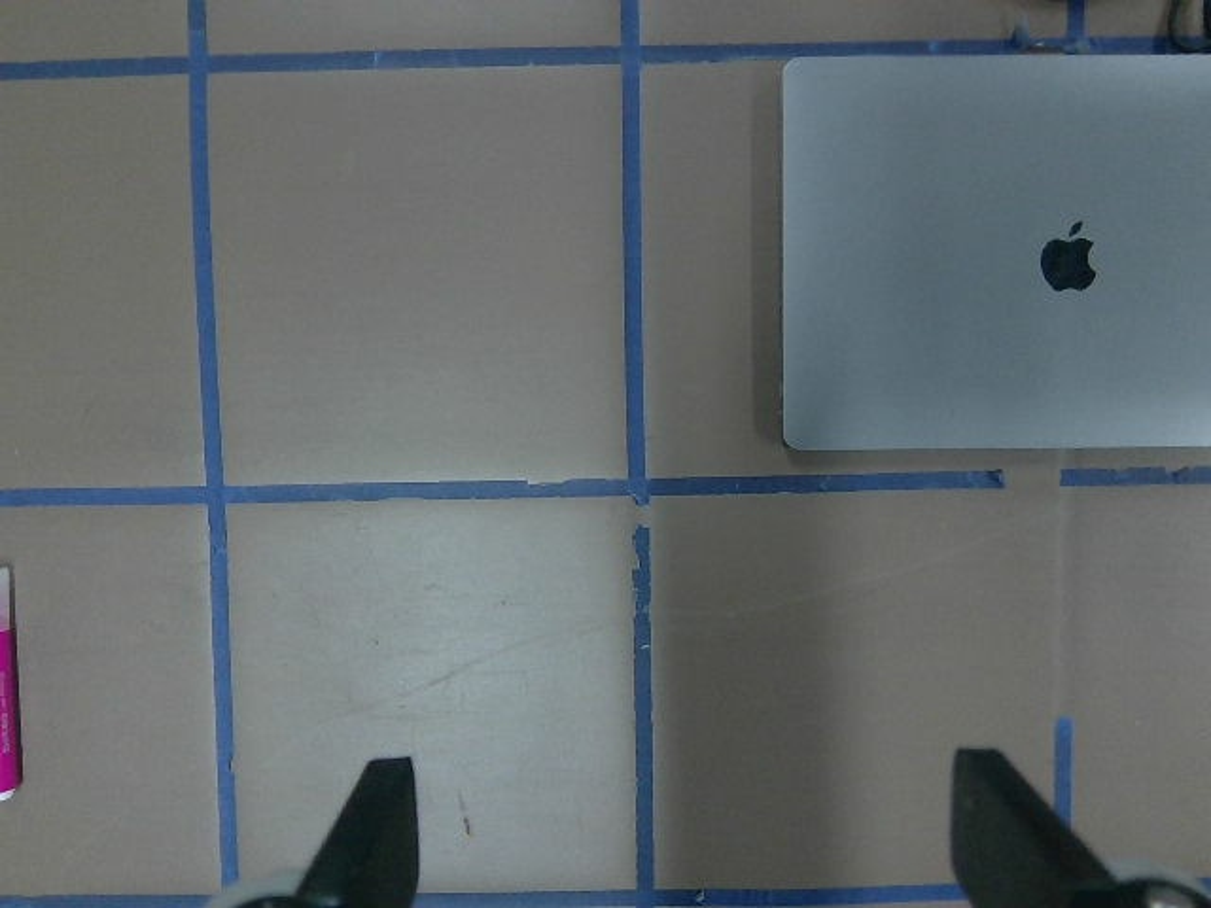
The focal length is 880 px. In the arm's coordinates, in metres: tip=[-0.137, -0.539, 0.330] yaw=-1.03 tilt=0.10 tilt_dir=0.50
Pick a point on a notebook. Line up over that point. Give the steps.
Notebook: at (1005, 248)
Where the gripper would land: (635, 552)
Offset right in the picture ≈ 0.205 m
Offset up in the picture ≈ 0.165 m
Picture right, in the arm's axes = (cos(yaw), sin(yaw)) = (cos(-1.03), sin(-1.03)) = (0.515, -0.857)
Picture up, in the arm's axes = (-sin(yaw), cos(yaw)) = (0.857, 0.515)
Move = offset right × picture right + offset up × picture up = 0.205 × (0.515, -0.857) + 0.165 × (0.857, 0.515) = (0.247, -0.091) m
Goal = tip + move = (-0.137, -0.539) + (0.247, -0.091) = (0.110, -0.630) m
Distance to move = √(0.247² + (-0.091)²) = 0.263 m
Lined up before the move (within 0.02 m)? 0.263 ≥ 0.02, so no
